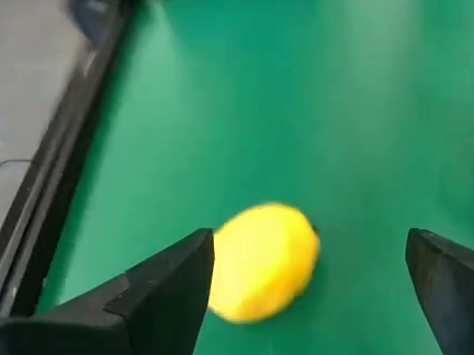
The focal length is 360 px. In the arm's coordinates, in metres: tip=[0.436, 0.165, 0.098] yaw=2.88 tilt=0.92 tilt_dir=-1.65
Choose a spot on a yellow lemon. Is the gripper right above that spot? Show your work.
Yellow lemon: at (266, 242)
Going straight down, the gripper lands at: (340, 307)
Gap right in the picture ≈ -0.029 m
Gap up in the picture ≈ 0.022 m
Picture right, in the arm's axes = (cos(yaw), sin(yaw)) = (cos(2.88), sin(2.88)) = (-0.966, 0.259)
Picture up, in the arm's axes = (-sin(yaw), cos(yaw)) = (-0.259, -0.966)
Move = gap right × picture right + gap up × picture up = -0.029 × (-0.966, 0.259) + 0.022 × (-0.259, -0.966) = (0.022, -0.029) m
New position = tip + move = (0.436, 0.165) + (0.022, -0.029) = (0.458, 0.136) m
Distance to move = √(0.022² + (-0.029)²) = 0.036 m
Lined up (within 0.02 m)? 0.036 ≥ 0.02, so no
